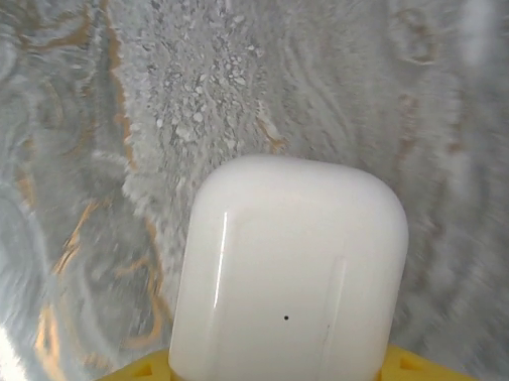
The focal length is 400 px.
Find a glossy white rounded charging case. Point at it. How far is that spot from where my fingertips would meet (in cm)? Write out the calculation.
Where the fingertips would meet: pixel (274, 371), depth ≈ 9.3 cm
Glossy white rounded charging case: pixel (296, 244), depth ≈ 7.2 cm
Ahead = object depth - fingertip depth = 7.2 - 9.3 = -2.1 cm
Right of the fingertips ≈ 0.4 cm
Down from the fingertips ≈ -3.1 cm
Total distance = √(ahead² + right² + down²) = √((-2.1)² + 0.4² + (-3.1)²) = 3.8 cm
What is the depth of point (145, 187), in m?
0.136
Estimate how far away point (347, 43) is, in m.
0.144
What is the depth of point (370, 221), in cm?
7.3
